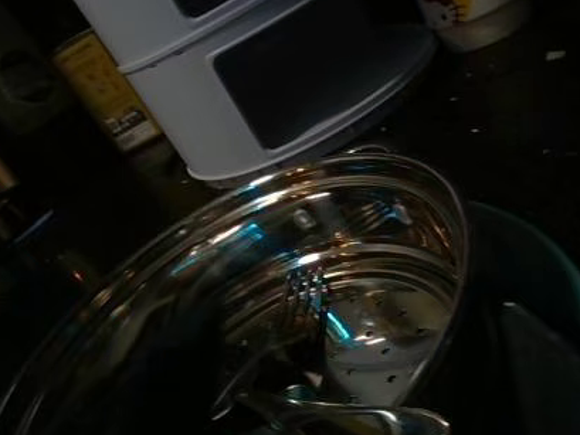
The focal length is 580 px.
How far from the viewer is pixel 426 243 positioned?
0.601ft

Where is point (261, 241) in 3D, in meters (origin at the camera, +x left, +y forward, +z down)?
(0.011, 0.223, 0.009)

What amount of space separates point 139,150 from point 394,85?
16.57 inches

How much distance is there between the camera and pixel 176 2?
1.186ft

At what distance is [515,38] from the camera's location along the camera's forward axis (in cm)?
40.7

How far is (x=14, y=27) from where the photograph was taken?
684 mm

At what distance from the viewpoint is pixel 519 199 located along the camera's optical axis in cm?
25.3

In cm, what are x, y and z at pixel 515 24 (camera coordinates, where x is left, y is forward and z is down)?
(-16.4, 41.7, -14.1)

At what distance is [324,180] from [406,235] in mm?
37

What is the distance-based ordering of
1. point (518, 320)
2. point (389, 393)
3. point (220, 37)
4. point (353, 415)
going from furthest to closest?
1. point (220, 37)
2. point (389, 393)
3. point (353, 415)
4. point (518, 320)

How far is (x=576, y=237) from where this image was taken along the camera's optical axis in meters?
0.21

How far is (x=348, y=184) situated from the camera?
0.20 metres

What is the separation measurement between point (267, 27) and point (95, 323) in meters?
0.23

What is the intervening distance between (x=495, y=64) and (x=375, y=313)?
0.851ft

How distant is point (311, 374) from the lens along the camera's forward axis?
0.634ft

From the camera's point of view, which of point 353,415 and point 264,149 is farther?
point 264,149

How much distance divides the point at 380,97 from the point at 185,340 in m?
0.33

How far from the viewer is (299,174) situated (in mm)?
211

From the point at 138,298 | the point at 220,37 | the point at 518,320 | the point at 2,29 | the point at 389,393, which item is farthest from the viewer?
the point at 2,29

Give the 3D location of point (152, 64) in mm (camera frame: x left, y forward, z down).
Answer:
(93, 401, -104)

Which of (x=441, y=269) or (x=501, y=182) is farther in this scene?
(x=501, y=182)

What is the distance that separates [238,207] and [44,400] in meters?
0.09

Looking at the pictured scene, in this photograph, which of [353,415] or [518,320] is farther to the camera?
[353,415]
